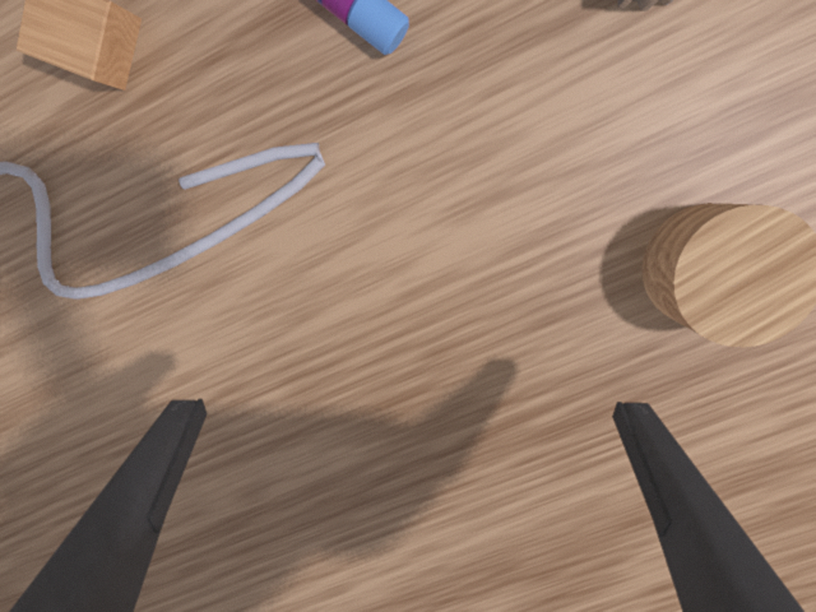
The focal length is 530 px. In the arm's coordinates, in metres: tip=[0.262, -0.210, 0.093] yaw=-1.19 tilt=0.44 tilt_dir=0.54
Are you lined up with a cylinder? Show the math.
Cylinder: pixel (733, 272)
Going straight down, the gripper lands at: (420, 348)
Gap right in the picture ≈ 0.079 m
Gap up in the picture ≈ 0.029 m
Picture right, in the arm's axes = (cos(yaw), sin(yaw)) = (cos(-1.19), sin(-1.19)) = (0.372, -0.928)
Picture up, in the arm's axes = (-sin(yaw), cos(yaw)) = (0.928, 0.372)
Move = gap right · picture right + gap up · picture up = 0.079 · (0.372, -0.928) + 0.029 · (0.928, 0.372) = (0.056, -0.063) m
New position = tip + move = (0.262, -0.210) + (0.056, -0.063) = (0.318, -0.273) m
Length of the move = √(0.056² + (-0.063)²) = 0.084 m
Lined up (within 0.02 m)? 0.084 ≥ 0.02, so no
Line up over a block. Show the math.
Block: pixel (80, 37)
Going straight down, the gripper lands at: (420, 348)
Gap right in the picture ≈ -0.089 m
Gap up in the picture ≈ 0.086 m
Picture right, in the arm's axes = (cos(yaw), sin(yaw)) = (cos(-1.19), sin(-1.19)) = (0.372, -0.928)
Picture up, in the arm's axes = (-sin(yaw), cos(yaw)) = (0.928, 0.372)
Move = gap right · picture right + gap up · picture up = -0.089 · (0.372, -0.928) + 0.086 · (0.928, 0.372) = (0.047, 0.115) m
New position = tip + move = (0.262, -0.210) + (0.047, 0.115) = (0.309, -0.095) m
Length of the move = √(0.047² + 0.115²) = 0.124 m
Already lined up (within 0.02 m)? 0.124 ≥ 0.02, so no
